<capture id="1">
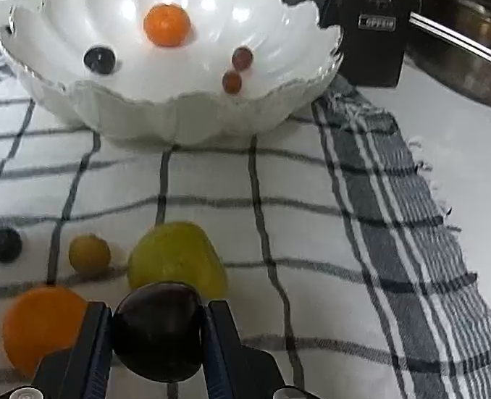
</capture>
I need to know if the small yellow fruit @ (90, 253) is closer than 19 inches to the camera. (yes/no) Yes.
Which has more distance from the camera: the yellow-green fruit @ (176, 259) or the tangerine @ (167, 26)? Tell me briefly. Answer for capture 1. The tangerine is the farther one.
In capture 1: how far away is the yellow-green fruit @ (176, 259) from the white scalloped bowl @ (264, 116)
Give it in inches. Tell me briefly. Estimated: 5.1 inches.
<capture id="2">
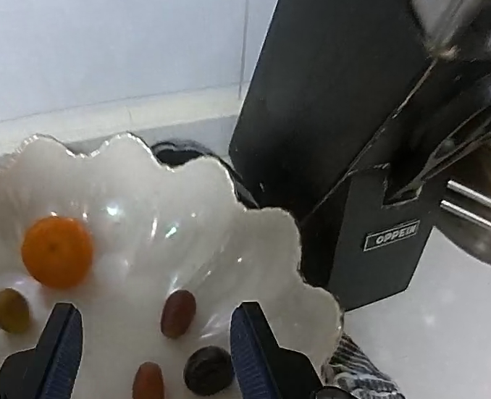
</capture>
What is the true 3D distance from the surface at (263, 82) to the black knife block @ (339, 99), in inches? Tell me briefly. About 3.5 inches.
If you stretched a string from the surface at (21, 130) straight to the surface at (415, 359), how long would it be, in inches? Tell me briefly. It's about 13.2 inches.
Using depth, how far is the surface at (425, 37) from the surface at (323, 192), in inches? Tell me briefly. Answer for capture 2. They're about 4.3 inches apart.
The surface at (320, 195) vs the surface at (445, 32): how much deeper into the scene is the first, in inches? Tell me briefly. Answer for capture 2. 3.8 inches more distance.
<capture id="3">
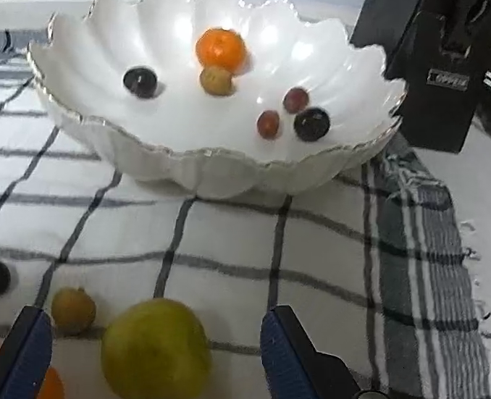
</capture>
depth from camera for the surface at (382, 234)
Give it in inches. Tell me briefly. Maybe 11.6 inches.
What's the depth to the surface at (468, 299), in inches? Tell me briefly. Somewhere near 10.0 inches.
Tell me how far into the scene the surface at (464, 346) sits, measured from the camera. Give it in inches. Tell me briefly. The surface at (464, 346) sits about 9.1 inches away.
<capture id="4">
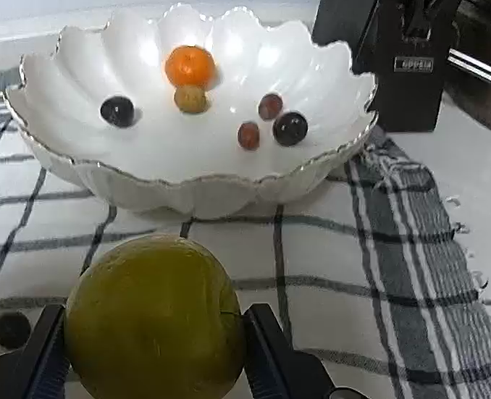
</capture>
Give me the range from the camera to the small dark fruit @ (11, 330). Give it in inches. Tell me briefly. The small dark fruit @ (11, 330) sits about 8.3 inches away.
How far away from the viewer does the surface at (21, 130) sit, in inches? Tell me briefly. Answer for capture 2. Its depth is about 12.3 inches.
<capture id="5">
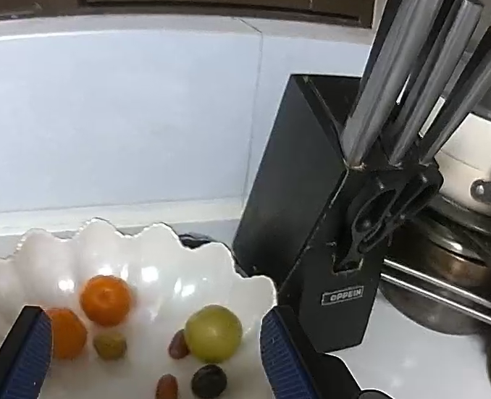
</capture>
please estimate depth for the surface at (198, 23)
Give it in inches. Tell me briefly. Close to 16.6 inches.
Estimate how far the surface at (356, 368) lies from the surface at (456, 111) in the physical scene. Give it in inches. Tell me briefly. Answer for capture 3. Somewhere around 10.0 inches.
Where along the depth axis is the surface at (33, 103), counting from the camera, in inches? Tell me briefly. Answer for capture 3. I'd say 13.7 inches.
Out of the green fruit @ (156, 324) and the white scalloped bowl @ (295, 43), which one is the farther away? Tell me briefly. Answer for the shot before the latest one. Farther: the white scalloped bowl
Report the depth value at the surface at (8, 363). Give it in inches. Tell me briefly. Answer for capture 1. About 7.1 inches.
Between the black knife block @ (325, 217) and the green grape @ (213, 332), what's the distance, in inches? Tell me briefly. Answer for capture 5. Roughly 4.9 inches in a straight line.
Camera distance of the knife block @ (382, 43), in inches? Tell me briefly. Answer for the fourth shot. Close to 13.8 inches.
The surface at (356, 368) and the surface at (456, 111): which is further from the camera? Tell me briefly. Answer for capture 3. The more distant is the surface at (456, 111).
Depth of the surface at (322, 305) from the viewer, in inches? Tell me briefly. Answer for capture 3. 9.6 inches, roughly.
